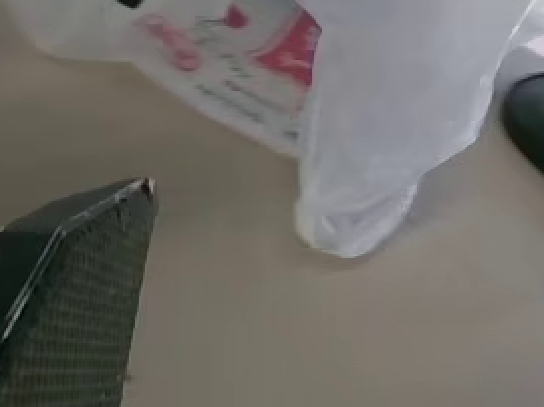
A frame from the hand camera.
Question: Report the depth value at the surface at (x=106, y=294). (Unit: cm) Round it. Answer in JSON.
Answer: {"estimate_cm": 9}

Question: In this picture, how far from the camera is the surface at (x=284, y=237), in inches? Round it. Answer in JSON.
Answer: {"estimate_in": 16}

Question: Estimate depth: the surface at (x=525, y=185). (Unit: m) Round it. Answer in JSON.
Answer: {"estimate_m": 0.53}

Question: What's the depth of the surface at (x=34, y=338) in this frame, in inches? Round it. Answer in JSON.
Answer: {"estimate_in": 3}

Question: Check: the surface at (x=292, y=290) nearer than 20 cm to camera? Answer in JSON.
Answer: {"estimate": false}

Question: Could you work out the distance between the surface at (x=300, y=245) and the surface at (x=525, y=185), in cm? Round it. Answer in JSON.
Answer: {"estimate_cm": 20}

